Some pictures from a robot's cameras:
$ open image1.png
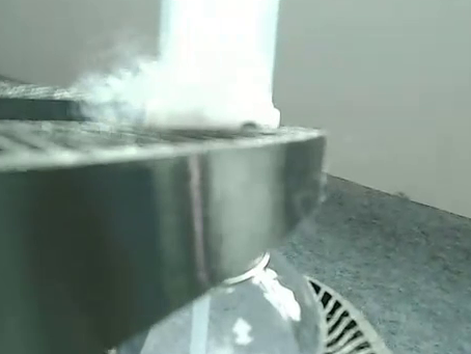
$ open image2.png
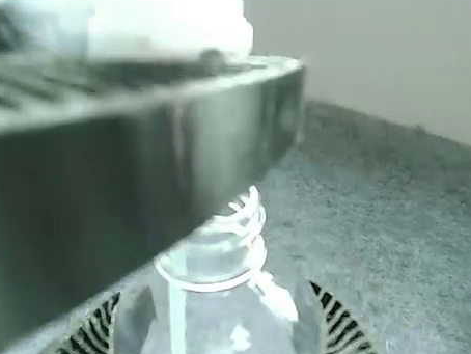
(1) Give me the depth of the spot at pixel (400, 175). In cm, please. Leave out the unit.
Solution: 36.2
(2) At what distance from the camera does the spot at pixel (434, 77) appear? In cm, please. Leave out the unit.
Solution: 40.1
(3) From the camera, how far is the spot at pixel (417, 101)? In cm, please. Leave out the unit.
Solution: 41.5
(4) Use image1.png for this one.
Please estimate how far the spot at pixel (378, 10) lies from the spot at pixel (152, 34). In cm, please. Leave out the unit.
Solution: 21.1
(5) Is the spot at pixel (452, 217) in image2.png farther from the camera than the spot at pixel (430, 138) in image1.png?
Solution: no
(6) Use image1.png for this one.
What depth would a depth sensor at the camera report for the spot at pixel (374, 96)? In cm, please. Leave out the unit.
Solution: 41.6
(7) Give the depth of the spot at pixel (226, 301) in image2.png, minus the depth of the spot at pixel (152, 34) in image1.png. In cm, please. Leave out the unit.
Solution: -37.9
